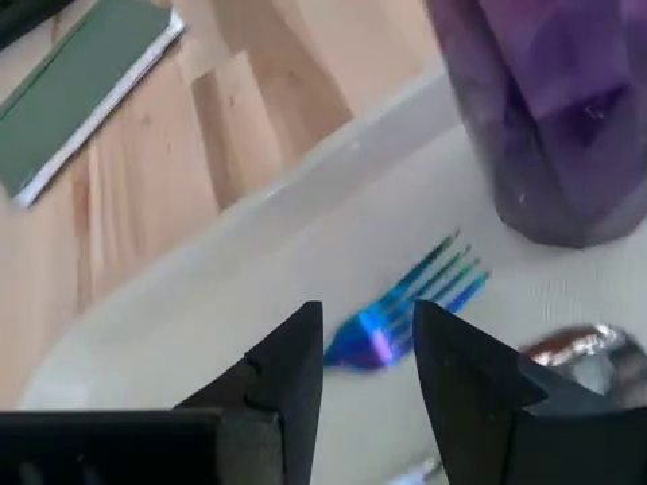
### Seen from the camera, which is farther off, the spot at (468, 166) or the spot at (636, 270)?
Measured from the camera, the farther of the spot at (468, 166) and the spot at (636, 270) is the spot at (468, 166).

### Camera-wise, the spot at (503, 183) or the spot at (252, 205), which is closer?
Of the spot at (503, 183) and the spot at (252, 205), nearest the camera position is the spot at (503, 183).

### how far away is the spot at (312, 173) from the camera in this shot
From where the picture was taken, the spot at (312, 173) is about 7.8in away.

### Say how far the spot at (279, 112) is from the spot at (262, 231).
The straight-line distance between the spot at (279, 112) and the spot at (262, 231) is 3.3in.

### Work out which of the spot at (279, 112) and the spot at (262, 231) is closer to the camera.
The nearer to the camera, of the spot at (279, 112) and the spot at (262, 231), is the spot at (262, 231).

